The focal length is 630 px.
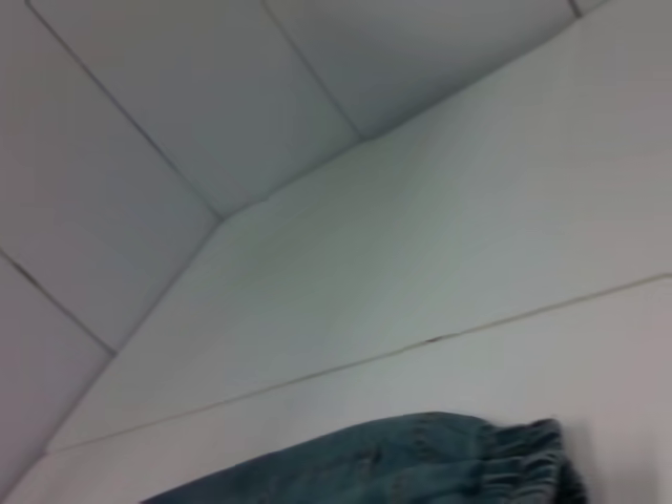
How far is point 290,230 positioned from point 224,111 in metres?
0.305

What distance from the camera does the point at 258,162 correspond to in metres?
1.218

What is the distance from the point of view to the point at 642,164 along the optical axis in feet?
1.722

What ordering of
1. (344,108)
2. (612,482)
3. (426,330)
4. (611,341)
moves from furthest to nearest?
1. (344,108)
2. (426,330)
3. (611,341)
4. (612,482)

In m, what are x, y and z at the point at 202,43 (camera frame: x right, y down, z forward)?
(-0.239, -0.360, 1.096)

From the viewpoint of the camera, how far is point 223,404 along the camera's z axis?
0.680 m

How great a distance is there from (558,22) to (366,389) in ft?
2.122

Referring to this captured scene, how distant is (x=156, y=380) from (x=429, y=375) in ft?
1.658

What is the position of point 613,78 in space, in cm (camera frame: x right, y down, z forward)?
(29.0, -18.7, 68.5)

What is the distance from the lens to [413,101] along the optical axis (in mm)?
1047

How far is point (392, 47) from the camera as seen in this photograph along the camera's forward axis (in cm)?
100.1

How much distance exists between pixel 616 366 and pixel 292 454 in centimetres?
25.3

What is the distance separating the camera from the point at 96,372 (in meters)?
1.057

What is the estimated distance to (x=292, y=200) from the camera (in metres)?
1.141

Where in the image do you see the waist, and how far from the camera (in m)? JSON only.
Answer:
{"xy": [530, 440], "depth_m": 0.356}

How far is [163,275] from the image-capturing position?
119.9 centimetres

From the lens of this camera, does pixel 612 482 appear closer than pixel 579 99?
Yes

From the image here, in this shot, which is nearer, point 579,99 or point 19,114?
point 579,99
